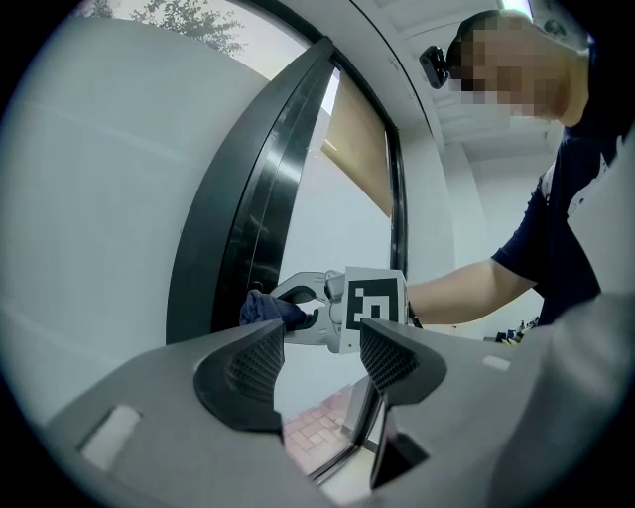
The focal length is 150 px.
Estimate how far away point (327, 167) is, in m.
0.445
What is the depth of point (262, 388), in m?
0.063
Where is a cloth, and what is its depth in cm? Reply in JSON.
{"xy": [266, 309], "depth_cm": 17.0}
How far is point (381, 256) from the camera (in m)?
0.704
